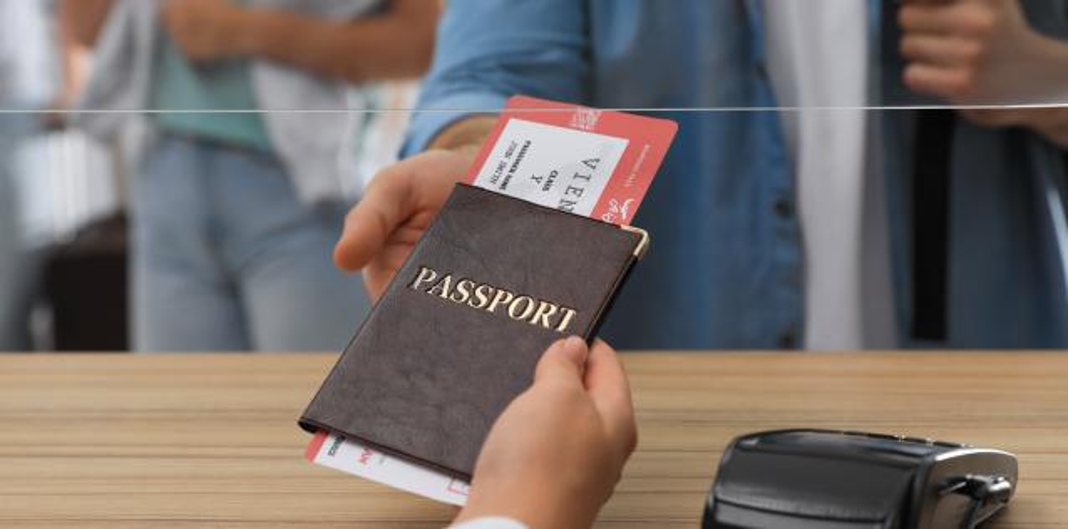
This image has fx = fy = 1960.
How far back from the lens is the passport book? (in inches) Answer: 35.5
How far back from the lens is the red and white ticket at (573, 158)? (in inches) Answer: 37.2
How far back from the lens is pixel (961, 74)? (in inches) Answer: 51.3
